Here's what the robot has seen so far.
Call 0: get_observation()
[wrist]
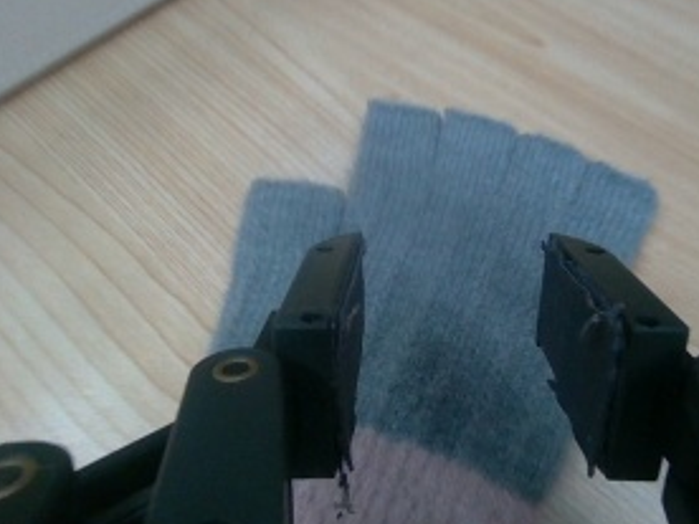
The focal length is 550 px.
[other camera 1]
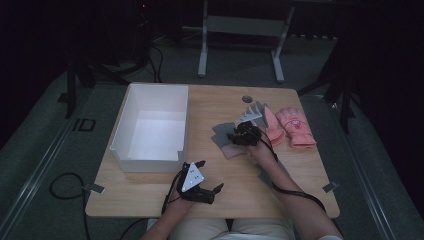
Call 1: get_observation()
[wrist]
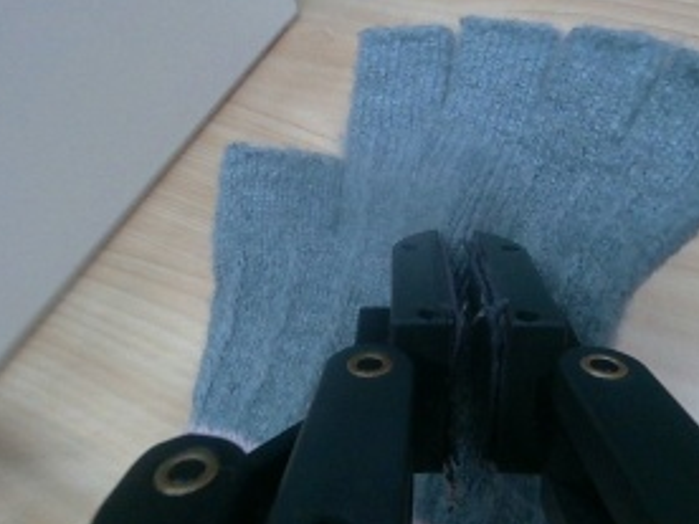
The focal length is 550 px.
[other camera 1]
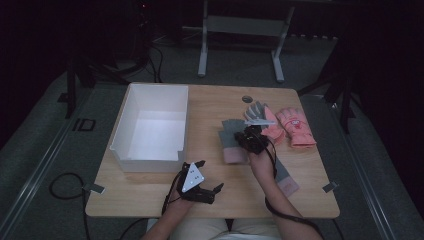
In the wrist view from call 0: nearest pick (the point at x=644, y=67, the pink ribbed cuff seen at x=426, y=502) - the pink ribbed cuff seen at x=426, y=502
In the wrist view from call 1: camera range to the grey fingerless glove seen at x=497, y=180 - 127 mm
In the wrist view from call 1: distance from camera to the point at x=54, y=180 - 224 mm
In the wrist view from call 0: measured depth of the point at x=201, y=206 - 174 mm
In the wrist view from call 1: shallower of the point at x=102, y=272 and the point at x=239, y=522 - the point at x=239, y=522
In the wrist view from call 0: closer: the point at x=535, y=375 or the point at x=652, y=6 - the point at x=535, y=375
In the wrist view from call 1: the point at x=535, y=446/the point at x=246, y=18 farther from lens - the point at x=246, y=18
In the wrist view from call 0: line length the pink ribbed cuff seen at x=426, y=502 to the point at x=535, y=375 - 38 mm
